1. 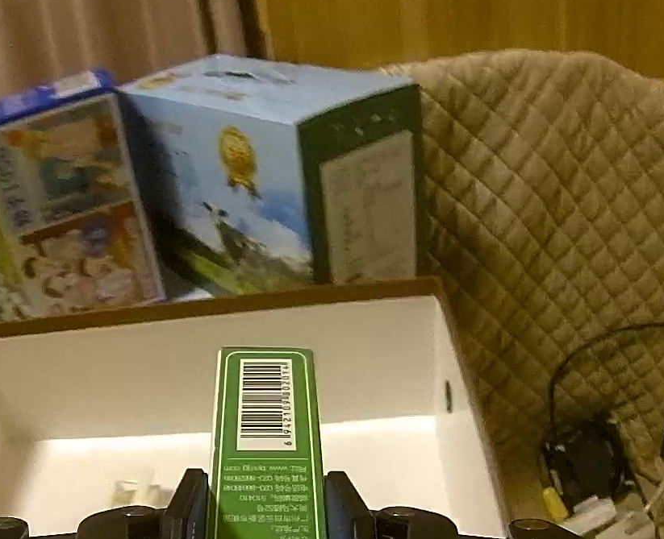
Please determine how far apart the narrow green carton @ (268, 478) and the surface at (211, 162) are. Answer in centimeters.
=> 39.1 cm
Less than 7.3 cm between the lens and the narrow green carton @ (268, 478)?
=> Nope
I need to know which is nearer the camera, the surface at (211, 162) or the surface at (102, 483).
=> The surface at (102, 483)
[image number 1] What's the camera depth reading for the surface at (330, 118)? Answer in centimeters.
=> 40.2 cm
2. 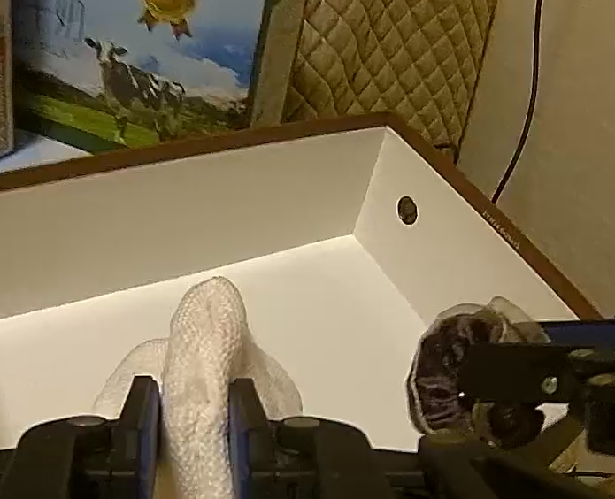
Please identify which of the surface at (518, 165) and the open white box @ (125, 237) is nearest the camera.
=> The open white box @ (125, 237)
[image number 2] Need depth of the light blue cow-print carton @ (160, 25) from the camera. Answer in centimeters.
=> 46.1 cm
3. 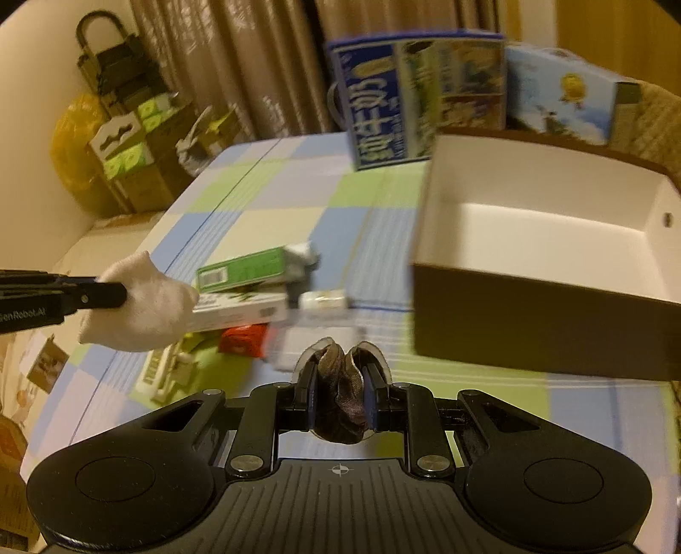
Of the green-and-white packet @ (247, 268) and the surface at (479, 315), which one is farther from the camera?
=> The green-and-white packet @ (247, 268)
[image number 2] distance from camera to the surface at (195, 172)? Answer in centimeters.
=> 40.4 cm
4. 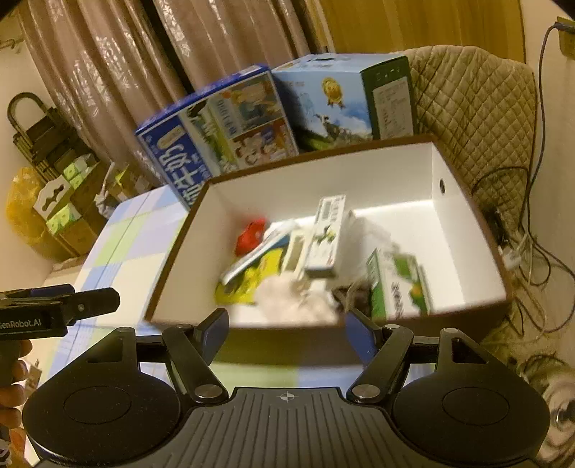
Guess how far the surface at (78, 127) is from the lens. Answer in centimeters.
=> 146.1 cm
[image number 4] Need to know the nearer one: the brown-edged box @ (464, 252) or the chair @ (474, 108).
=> The brown-edged box
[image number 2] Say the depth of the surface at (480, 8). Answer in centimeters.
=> 81.4 cm
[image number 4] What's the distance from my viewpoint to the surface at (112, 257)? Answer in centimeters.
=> 59.1 cm
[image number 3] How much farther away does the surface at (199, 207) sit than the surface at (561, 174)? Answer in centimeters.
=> 24.4 cm
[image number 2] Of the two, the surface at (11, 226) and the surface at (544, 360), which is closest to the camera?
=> The surface at (544, 360)
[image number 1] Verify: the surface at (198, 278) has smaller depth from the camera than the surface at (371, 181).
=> Nope
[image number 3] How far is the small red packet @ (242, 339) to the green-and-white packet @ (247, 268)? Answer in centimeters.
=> 7.5 cm
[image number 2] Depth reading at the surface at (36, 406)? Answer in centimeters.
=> 35.9 cm
